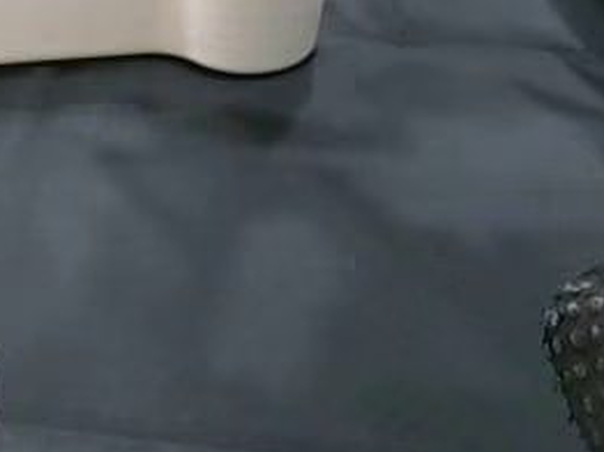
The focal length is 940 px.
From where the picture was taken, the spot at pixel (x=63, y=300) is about 25 centimetres away.
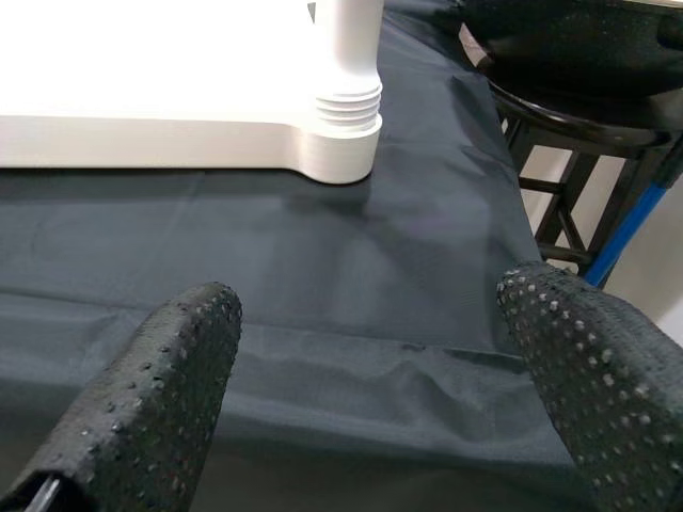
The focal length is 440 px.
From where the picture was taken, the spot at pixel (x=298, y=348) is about 21 centimetres away.
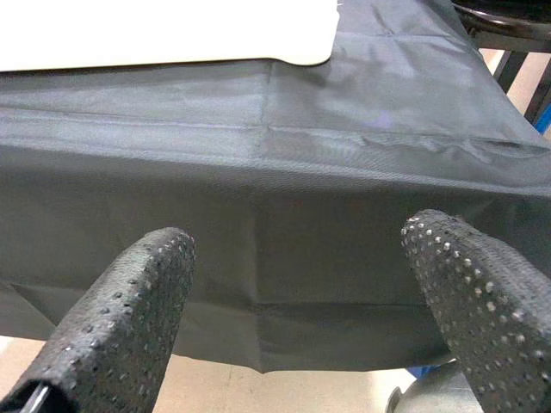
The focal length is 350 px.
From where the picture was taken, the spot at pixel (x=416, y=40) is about 33 centimetres away.
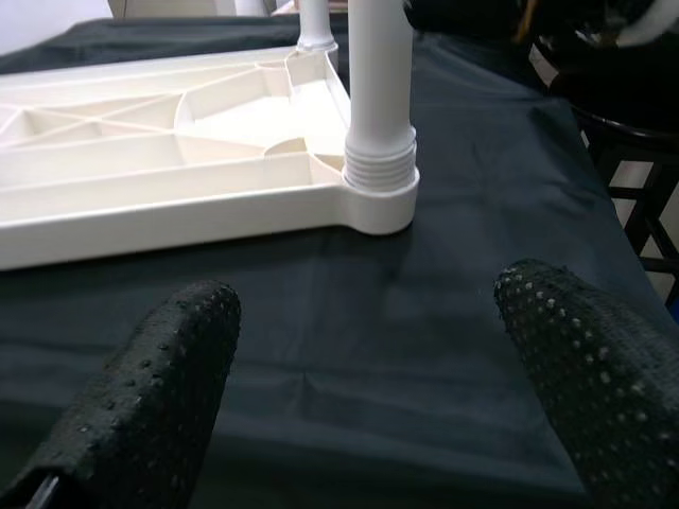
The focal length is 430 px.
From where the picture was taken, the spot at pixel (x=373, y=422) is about 21 centimetres away.
